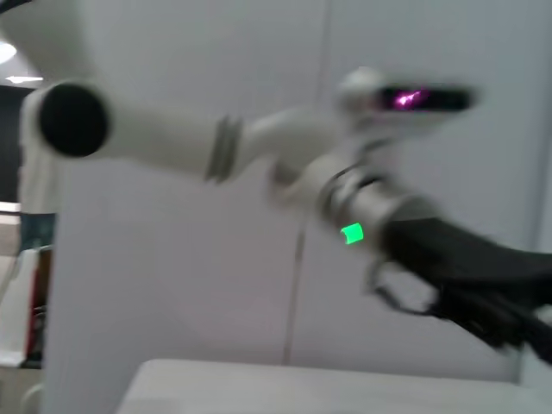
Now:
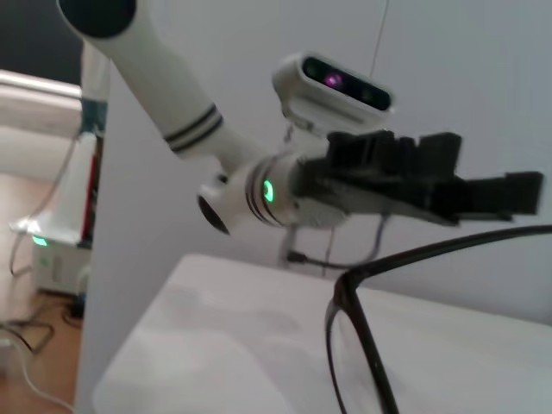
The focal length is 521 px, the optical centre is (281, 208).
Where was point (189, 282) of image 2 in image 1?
[152, 391]
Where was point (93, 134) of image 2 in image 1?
[34, 250]
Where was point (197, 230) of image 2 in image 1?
[154, 335]
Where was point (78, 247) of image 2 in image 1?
[22, 368]
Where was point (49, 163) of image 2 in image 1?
out of view
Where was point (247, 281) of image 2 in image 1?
[211, 382]
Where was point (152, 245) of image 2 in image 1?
[108, 356]
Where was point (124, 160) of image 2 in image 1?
[76, 272]
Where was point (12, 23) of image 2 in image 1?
out of view
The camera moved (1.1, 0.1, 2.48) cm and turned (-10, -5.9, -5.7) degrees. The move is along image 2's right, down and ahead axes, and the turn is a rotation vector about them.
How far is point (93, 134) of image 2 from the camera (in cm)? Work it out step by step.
Match in image 1: (34, 250)
Lens distortion: small
With the camera's turn undone = (34, 250) rotated by (10, 5.9, 5.7) degrees = (97, 138)
Disparity in x = 97 - 93 = 4 px, too small to triangulate
Estimated depth ~ 175.7 cm
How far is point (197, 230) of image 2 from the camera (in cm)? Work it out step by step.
Match in image 1: (154, 335)
Lens distortion: small
With the camera's turn undone = (154, 335) rotated by (10, 5.9, 5.7) degrees = (205, 230)
Disparity in x = 205 - 197 = 8 px, too small to triangulate
Estimated depth ~ 79.5 cm
